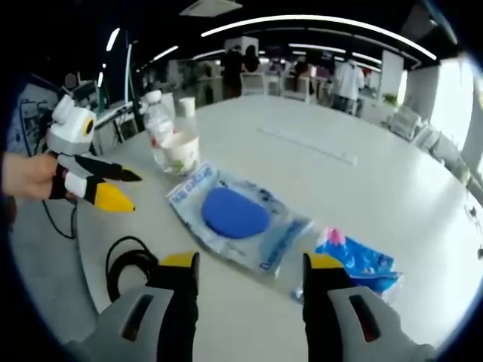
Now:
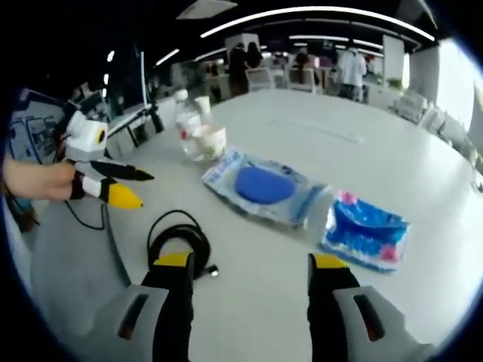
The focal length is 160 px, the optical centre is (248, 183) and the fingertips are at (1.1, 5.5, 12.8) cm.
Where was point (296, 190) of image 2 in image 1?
[273, 224]
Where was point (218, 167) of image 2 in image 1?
[186, 184]
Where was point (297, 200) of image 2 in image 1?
[272, 238]
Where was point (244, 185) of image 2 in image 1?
[211, 211]
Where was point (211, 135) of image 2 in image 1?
[181, 147]
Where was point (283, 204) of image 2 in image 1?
[254, 240]
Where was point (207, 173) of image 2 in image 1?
[173, 191]
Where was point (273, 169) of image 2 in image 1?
[249, 192]
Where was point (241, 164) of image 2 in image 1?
[212, 183]
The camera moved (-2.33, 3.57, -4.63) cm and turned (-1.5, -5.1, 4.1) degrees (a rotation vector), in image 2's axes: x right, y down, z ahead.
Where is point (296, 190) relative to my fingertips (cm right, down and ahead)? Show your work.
In image 1: (273, 224)
Lens distortion: small
Without the rotation = (273, 224) rotated by (1.5, 5.1, -4.1) degrees = (290, 218)
Shift in y = 218 − 190 = 28 px
Pixels from centre = 218 − 183 = 35 px
Depth = (focal length × move down − pixels from centre × move ahead) ÷ shift = (160 × 3.57 − 35 × (-4.63)) ÷ 28 = (571.2 − (-162.05)) ÷ 28 = 733.25 ÷ 28 = 26.2 cm
Right of the camera ≈ 8.2 cm
Down from the camera ≈ 1.1 cm
From the fingertips = (right, down, depth) − fingertips = (8.2, 1.1, 26.2) − (1.1, 5.5, 12.8) = (7.1, -4.4, 13.4) cm
Between the fingers? no
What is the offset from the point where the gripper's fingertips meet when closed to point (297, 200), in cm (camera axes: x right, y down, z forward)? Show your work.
In image 1: (272, 238)
Lens distortion: small
Without the rotation = (272, 238) rotated by (1.5, 5.1, -4.1) degrees = (290, 232)
Shift in y = 232 − 200 = 32 px
Pixels from centre = 232 − 183 = 49 px
Depth = (focal length × move down − pixels from centre × move ahead) ÷ shift = (160 × 3.57 − 49 × (-4.63)) ÷ 32 = (571.2 − (-226.87)) ÷ 32 = 798.07 ÷ 32 = 24.9 cm
Right of the camera ≈ 7.9 cm
Down from the camera ≈ 2.7 cm
From the fingertips = (right, down, depth) − fingertips = (7.9, 2.7, 24.9) − (1.1, 5.5, 12.8) = (6.8, -2.8, 12.1) cm
Between the fingers? no
